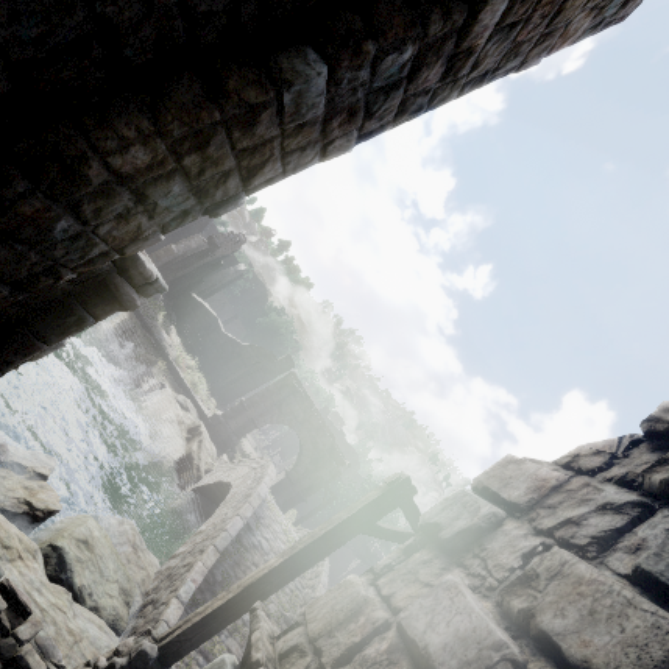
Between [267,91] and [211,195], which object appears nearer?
[267,91]

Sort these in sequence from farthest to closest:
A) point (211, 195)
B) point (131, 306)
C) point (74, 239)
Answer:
point (131, 306), point (211, 195), point (74, 239)

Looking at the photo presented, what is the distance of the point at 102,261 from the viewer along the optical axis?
13.2ft

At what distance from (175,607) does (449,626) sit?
30.3 feet

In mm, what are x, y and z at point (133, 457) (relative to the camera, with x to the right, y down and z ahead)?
(-8334, 5272, 21574)

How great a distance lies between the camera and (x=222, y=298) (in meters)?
72.0

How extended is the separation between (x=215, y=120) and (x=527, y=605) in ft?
11.2

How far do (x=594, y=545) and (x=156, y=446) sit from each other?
2218 centimetres

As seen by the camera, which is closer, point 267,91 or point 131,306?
point 267,91

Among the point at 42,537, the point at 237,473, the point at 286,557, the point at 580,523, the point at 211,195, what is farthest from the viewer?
the point at 237,473

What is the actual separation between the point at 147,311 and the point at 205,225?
1246 centimetres

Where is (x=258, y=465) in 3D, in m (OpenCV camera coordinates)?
(-2.91, 5.20, 19.59)

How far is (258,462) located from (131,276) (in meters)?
15.9

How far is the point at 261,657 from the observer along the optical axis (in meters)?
3.56

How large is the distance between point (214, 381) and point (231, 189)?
4021cm

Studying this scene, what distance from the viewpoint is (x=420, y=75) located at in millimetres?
3882

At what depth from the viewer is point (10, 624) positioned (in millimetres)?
3387

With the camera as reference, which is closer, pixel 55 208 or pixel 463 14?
pixel 55 208

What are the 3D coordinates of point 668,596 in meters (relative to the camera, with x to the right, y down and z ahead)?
(1.73, 1.36, 2.33)

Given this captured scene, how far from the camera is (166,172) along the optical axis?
3346 mm

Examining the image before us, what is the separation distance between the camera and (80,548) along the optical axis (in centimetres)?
951

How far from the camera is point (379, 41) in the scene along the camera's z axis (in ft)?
10.7

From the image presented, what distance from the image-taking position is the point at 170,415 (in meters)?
26.4
